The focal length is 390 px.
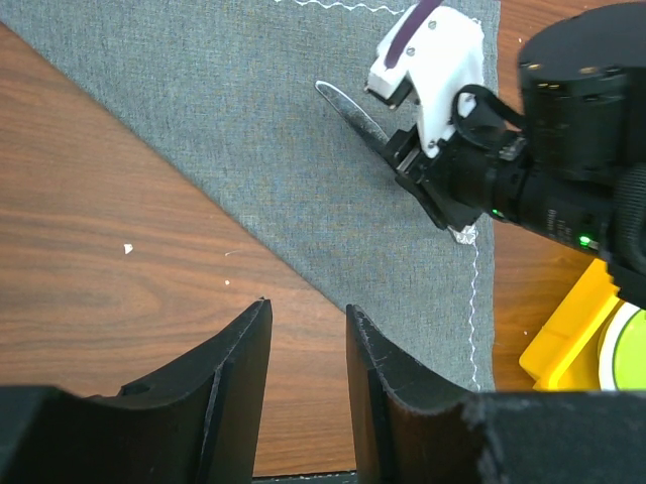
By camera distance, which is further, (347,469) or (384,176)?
(347,469)

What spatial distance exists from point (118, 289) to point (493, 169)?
0.30m

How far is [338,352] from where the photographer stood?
398mm

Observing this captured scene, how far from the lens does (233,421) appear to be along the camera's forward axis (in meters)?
0.09

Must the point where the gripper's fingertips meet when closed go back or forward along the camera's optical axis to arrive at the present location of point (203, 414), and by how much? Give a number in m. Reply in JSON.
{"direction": "back", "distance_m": 0.083}

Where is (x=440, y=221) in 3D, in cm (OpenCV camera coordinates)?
(9.0, -1.9, 31.7)

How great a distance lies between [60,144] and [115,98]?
56mm

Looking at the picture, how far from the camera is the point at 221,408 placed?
0.07 meters

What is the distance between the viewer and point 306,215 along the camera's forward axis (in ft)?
1.20

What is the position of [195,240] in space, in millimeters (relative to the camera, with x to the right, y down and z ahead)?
(-118, -4, 344)

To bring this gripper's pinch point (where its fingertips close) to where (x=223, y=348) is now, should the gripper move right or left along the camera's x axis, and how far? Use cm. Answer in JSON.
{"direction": "left", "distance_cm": 1.8}

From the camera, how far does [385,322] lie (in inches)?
15.93

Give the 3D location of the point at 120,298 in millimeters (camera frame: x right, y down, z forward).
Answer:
(-178, 46, 333)

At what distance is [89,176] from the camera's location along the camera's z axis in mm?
314

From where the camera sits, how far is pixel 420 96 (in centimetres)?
22.6

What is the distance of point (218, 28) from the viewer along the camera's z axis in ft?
1.06

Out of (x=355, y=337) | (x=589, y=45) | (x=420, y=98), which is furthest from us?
(x=420, y=98)

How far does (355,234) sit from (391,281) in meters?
0.06

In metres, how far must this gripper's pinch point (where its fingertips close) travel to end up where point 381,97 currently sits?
0.14

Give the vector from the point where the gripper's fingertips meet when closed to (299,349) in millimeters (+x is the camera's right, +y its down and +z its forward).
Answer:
(-21, 78, 237)

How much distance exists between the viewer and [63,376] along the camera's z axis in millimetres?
327

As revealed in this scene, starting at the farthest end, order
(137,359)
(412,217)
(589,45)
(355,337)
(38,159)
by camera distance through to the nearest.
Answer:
1. (412,217)
2. (137,359)
3. (38,159)
4. (589,45)
5. (355,337)

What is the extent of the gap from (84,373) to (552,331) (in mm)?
481

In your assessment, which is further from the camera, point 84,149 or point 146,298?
point 146,298

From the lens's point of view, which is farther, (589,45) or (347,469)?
(347,469)

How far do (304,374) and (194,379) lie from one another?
12.93 inches

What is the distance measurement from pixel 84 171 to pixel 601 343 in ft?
1.89
